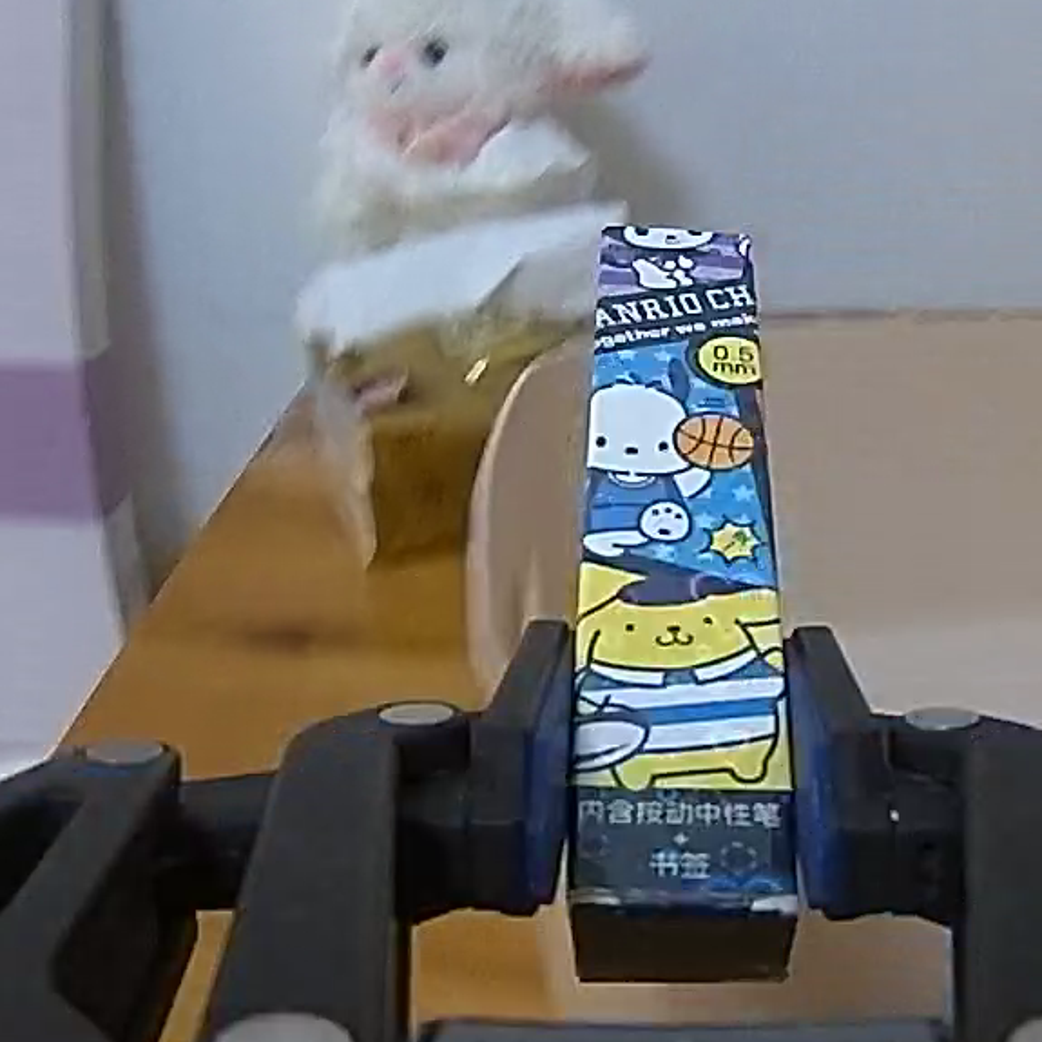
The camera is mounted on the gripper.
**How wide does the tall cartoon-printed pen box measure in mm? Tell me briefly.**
The physical width of the tall cartoon-printed pen box comes out to 21 mm.

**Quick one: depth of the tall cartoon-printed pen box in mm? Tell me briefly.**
In this image, the depth of the tall cartoon-printed pen box is roughly 111 mm.

